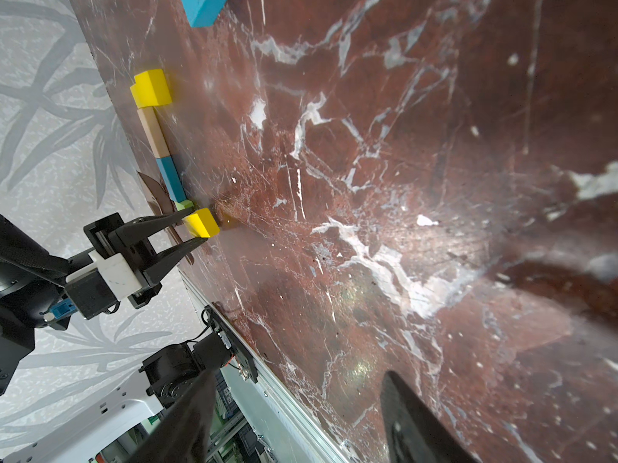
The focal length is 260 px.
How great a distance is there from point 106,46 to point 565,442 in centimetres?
59.9

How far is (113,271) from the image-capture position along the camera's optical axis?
211 mm

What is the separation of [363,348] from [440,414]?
0.05 m

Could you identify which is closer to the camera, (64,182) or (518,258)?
(518,258)

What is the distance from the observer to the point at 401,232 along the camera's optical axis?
12.2cm

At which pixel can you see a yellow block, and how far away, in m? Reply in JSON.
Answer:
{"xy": [151, 88], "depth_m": 0.257}

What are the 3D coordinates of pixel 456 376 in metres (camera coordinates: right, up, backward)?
(0.073, -0.067, -0.132)

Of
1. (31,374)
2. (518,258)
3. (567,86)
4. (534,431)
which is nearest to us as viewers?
(567,86)

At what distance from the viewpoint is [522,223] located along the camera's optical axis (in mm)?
87

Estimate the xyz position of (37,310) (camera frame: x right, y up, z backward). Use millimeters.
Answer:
(-294, -79, -267)

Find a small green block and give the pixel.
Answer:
(185,206)

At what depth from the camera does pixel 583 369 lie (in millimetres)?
91

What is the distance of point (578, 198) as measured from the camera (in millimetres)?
75

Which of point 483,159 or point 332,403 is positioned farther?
point 332,403

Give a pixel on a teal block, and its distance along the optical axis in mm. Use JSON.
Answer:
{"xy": [170, 179], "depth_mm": 357}

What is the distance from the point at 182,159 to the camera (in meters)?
0.32

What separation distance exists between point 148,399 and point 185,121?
1.315 ft

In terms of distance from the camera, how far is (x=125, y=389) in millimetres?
409

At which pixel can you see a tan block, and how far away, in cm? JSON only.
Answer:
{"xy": [153, 134], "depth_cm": 33.3}

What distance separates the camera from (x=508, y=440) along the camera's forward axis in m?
0.12

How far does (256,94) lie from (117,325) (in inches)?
30.17
